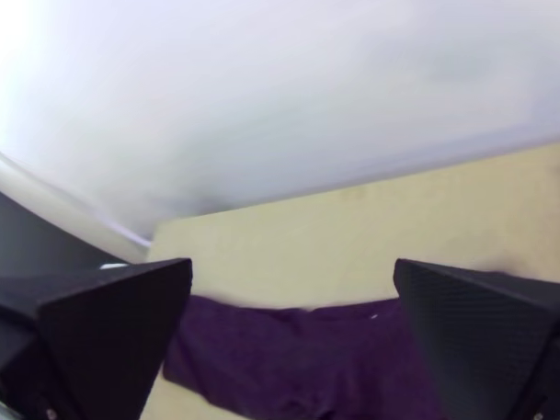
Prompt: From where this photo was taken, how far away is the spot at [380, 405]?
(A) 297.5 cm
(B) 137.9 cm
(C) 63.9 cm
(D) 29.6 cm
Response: (D)

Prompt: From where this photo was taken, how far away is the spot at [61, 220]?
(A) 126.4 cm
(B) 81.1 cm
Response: (A)

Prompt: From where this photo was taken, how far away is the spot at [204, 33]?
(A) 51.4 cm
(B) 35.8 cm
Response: (B)

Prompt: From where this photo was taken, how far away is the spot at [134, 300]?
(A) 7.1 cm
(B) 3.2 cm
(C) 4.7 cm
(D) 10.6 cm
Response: (A)

